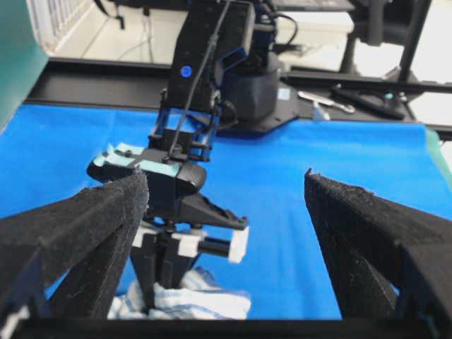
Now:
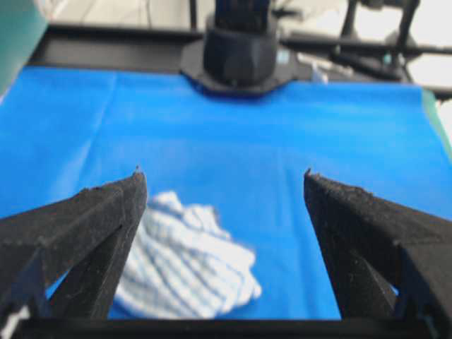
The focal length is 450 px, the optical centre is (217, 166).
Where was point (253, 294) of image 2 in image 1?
out of view
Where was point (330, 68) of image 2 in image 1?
[332, 105]
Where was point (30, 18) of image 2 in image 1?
[31, 55]
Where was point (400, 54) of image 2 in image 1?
[401, 92]
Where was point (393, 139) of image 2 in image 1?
[397, 180]
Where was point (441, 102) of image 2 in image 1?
[445, 141]
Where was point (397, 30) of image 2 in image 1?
[398, 67]
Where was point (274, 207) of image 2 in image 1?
[276, 252]
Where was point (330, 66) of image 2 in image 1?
[331, 103]
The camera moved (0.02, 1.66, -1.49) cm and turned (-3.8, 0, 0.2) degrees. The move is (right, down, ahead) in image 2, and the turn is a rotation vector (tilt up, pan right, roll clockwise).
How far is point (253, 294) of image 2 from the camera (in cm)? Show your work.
Match in image 1: out of view, so can't triangulate
Depth ≈ 43.5 cm
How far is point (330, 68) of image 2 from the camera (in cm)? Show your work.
Match in image 1: (332, 105)
Lens distortion: small
With the camera's turn undone = (332, 105) rotated by (3.8, 0, -0.2) degrees = (333, 74)
Shift in y = 74 − 68 = 6 px, too small to triangulate
Depth ≈ 84.9 cm
